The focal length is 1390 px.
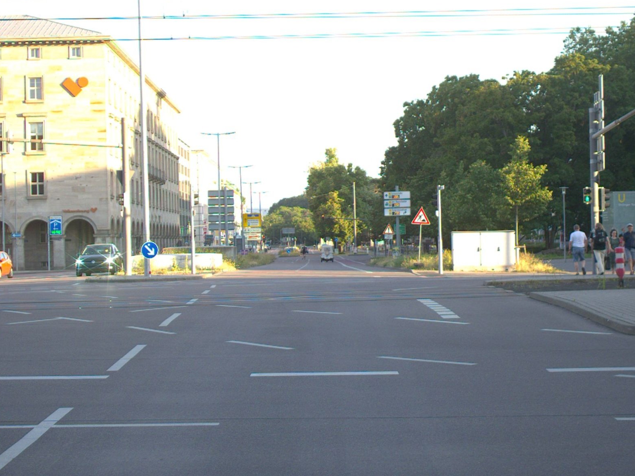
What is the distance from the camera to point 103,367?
590 inches

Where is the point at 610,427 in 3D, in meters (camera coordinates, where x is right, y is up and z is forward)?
(2.16, -1.38, 10.24)

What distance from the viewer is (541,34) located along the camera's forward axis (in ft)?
98.5

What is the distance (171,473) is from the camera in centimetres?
849

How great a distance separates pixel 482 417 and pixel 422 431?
87 centimetres

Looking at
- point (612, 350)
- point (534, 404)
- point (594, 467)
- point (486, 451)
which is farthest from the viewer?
point (612, 350)

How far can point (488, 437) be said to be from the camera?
32.5 feet

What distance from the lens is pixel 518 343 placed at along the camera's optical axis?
1684 centimetres

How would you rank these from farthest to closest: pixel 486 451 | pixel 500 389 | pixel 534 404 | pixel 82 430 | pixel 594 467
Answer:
pixel 500 389 → pixel 534 404 → pixel 82 430 → pixel 486 451 → pixel 594 467

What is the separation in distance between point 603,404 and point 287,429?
2.78 m

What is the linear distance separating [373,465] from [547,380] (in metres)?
4.71

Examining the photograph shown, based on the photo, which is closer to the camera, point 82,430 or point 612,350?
point 82,430

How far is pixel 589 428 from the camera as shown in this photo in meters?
10.1

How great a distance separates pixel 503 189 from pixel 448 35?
43.8 metres

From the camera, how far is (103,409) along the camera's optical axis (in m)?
11.5

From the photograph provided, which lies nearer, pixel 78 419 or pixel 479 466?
pixel 479 466

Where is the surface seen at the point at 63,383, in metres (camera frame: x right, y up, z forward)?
(-2.49, -1.41, 13.60)

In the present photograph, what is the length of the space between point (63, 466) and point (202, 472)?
929 millimetres

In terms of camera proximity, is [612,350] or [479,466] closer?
[479,466]

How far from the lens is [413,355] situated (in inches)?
613

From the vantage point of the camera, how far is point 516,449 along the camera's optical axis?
9.31m

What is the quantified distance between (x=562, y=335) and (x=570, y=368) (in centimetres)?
371

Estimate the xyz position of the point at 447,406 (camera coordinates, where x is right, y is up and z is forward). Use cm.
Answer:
(106, -137, 1137)
